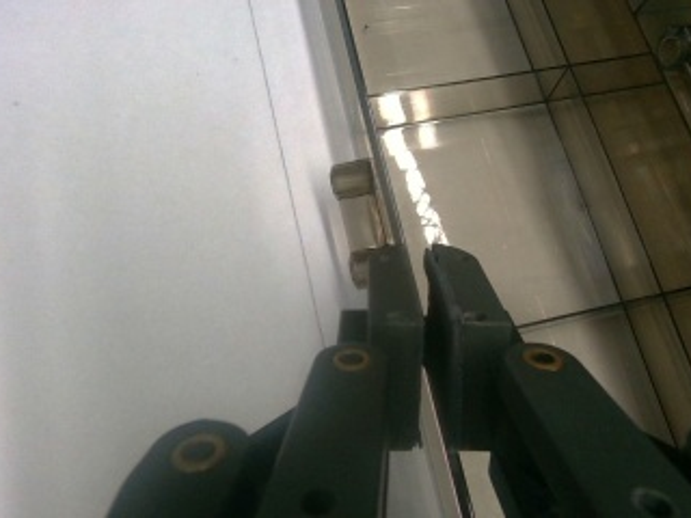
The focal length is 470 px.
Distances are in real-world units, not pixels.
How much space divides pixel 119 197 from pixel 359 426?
0.113m

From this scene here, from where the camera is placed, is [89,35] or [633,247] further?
[89,35]

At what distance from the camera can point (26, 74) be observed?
0.501ft

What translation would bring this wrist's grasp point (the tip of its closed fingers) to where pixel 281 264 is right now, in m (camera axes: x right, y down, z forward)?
(-0.034, -0.007, 0.024)

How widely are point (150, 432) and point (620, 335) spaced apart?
12.9 cm

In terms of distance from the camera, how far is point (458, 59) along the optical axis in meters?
0.158

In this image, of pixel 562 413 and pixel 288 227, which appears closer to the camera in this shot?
pixel 562 413

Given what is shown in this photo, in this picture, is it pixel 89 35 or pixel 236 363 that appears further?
pixel 89 35

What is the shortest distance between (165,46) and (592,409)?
16.1 cm

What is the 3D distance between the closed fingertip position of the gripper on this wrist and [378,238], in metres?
0.020

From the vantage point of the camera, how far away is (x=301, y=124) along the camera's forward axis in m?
0.150

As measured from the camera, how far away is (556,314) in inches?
5.21

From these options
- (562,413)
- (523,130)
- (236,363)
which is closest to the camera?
(562,413)

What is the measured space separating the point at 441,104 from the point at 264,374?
0.101m

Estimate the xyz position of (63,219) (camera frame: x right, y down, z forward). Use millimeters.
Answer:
(-80, -11, 138)

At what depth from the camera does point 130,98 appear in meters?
0.151

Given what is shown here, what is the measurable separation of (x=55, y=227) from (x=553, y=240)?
146 mm

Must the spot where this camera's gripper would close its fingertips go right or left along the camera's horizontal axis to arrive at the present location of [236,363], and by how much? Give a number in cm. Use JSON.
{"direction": "left", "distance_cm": 4.5}

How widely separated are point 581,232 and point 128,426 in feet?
0.455

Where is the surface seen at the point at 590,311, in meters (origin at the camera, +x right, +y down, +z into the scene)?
(0.072, 0.016, 0.133)

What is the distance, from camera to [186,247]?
13.7 centimetres

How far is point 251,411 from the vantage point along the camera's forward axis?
12.3 cm

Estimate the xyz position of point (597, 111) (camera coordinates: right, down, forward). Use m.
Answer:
(0.082, -0.048, 0.146)

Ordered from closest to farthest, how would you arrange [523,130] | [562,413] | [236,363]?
[562,413] < [236,363] < [523,130]

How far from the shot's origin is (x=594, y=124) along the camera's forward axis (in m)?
0.147

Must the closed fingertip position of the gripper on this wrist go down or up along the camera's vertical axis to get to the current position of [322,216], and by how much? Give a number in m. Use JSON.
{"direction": "up", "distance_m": 0.021}

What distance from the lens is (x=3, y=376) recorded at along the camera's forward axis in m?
0.125
